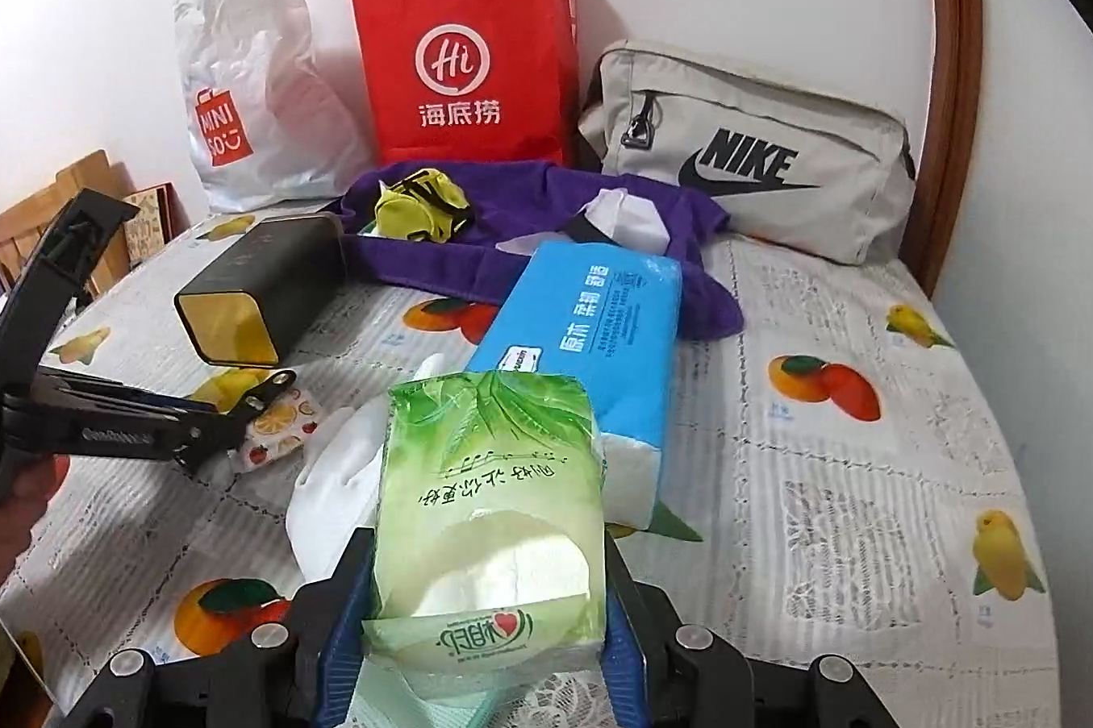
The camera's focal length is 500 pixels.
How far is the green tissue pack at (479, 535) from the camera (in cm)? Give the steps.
Physical span: about 4.9 cm
Endpoints: (377, 535), (603, 535)
Apparent span = 603 - 377 = 226 px
Depth = focal length * physical span / apparent span = 500 * 4.9 / 226 = 10.8 cm
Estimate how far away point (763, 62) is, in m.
0.418
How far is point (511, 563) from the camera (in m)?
0.098
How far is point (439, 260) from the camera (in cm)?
34.5
